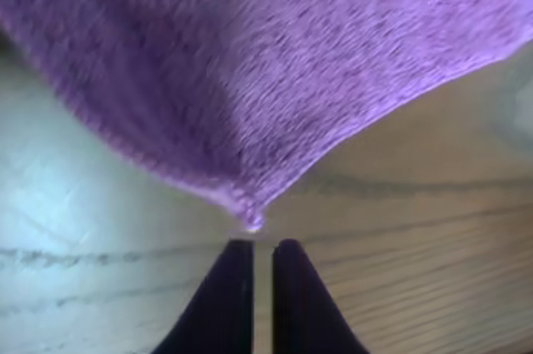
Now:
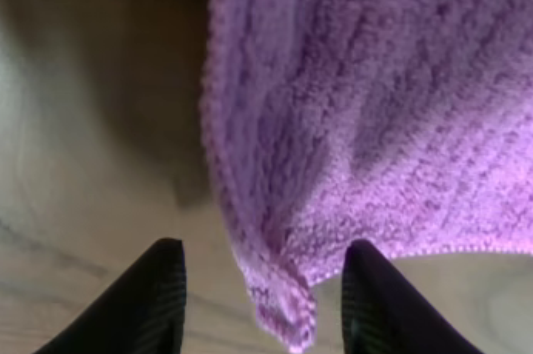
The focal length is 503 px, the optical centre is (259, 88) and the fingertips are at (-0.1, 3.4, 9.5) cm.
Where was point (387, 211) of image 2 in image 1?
[320, 98]
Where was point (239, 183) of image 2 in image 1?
[158, 142]
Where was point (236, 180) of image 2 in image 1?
[155, 143]
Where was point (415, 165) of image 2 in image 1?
[307, 52]
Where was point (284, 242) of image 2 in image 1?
[241, 164]
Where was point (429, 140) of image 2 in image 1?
[300, 28]
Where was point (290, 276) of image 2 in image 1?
[250, 197]
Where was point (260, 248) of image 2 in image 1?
[221, 181]
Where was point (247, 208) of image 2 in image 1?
[183, 156]
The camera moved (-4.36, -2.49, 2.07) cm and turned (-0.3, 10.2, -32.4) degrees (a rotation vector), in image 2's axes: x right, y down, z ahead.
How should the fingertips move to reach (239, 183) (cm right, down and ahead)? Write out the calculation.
Match in image 1: (158, 142)
Lens distortion: small
Without the rotation = (158, 142) rotated by (0.3, -10.2, 32.4) degrees = (52, 51)
Disparity in x = 52 - 239 = -187 px
Pixels from centre = 52 - 259 = -207 px
Depth = (focal length * move right - pixels from centre * move ahead) / disparity = (503 * (-4.36) - (-207) * 2.07) / (-187) = (-2193.08 - (-428.49)) / (-187) = -1764.59 / (-187) = 9.4 cm
Right of the camera = (x - centre x) * depth / focal length = (239 - 259) * 9.4 / 503 = -0.4 cm
Down from the camera = (y - centre y) * depth / focal length = (183 - 88) * 9.4 / 503 = 1.8 cm
From the fingertips = (right, down, depth) - fingertips = (-0.4, 1.8, 9.4) - (-0.1, 3.4, 9.5) = (-0.3, -1.6, -0.1) cm
Between the fingers? maybe
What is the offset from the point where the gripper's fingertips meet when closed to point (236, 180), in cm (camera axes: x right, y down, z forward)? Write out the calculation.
Match in image 1: (155, 143)
Lens distortion: small
Without the rotation = (155, 143) rotated by (0.3, -10.2, 32.4) degrees = (48, 50)
Disparity in x = 48 - 236 = -188 px
Pixels from centre = 48 - 259 = -211 px
Depth = (focal length * move right - pixels from centre * move ahead) / disparity = (503 * (-4.36) - (-211) * 2.07) / (-188) = (-2193.08 - (-436.77)) / (-188) = -1756.31 / (-188) = 9.3 cm
Right of the camera = (x - centre x) * depth / focal length = (236 - 259) * 9.3 / 503 = -0.4 cm
Down from the camera = (y - centre y) * depth / focal length = (180 - 88) * 9.3 / 503 = 1.7 cm
From the fingertips = (right, down, depth) - fingertips = (-0.4, 1.7, 9.3) - (-0.1, 3.4, 9.5) = (-0.3, -1.7, -0.2) cm
Between the fingers? maybe
